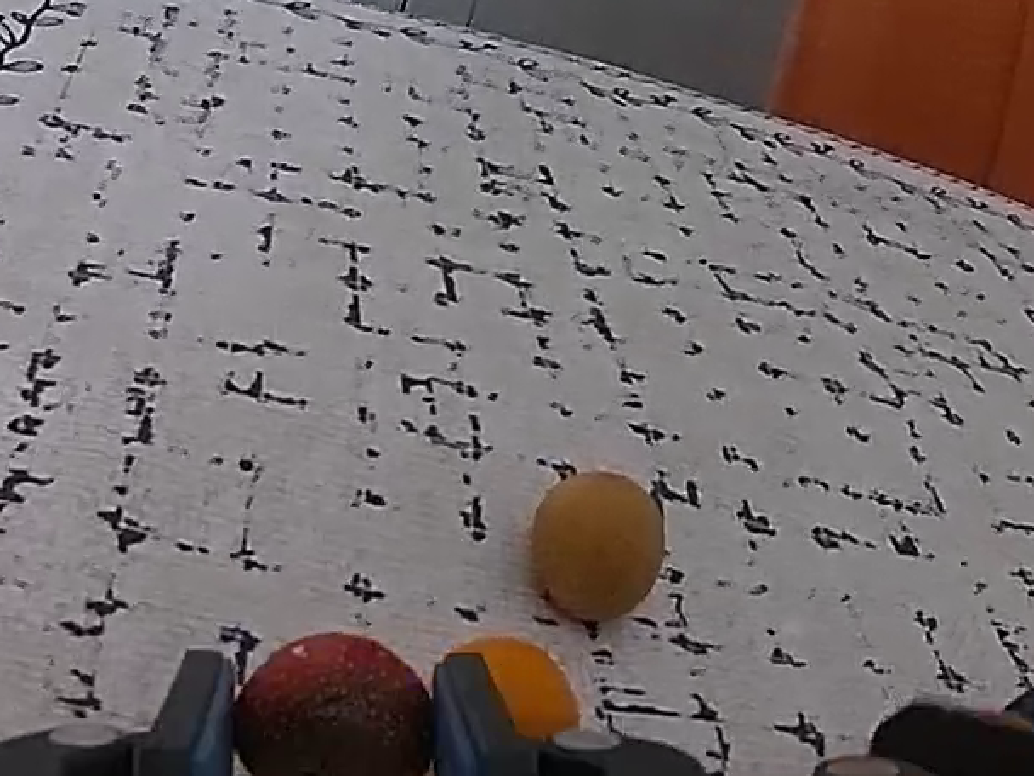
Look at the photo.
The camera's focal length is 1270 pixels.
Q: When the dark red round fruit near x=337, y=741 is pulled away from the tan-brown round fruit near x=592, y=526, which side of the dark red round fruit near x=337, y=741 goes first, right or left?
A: left
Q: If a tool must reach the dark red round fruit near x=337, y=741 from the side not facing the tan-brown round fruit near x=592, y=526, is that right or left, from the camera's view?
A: left
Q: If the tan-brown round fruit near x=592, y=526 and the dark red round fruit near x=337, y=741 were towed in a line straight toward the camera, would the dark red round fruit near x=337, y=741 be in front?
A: yes
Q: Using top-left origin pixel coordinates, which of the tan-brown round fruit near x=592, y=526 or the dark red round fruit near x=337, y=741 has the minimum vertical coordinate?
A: the tan-brown round fruit
